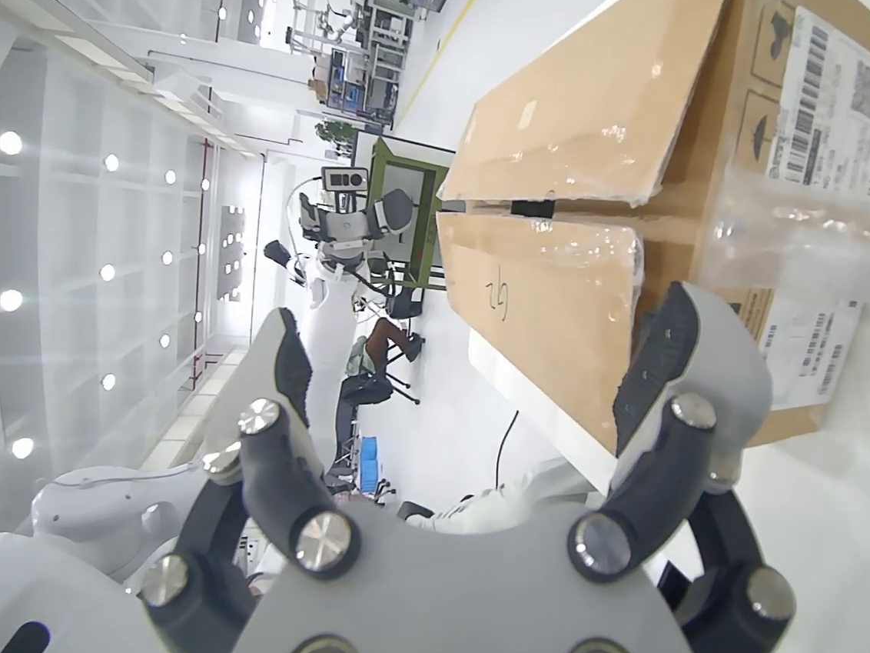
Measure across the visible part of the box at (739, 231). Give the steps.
Real size ≈ 26.6 cm
Endpoints: (544, 53), (852, 334)
Size in the image = √((852 - 544)² + (334 - 53)²) = 417 px
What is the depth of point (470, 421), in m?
2.420
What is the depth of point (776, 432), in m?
0.197
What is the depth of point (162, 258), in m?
5.141
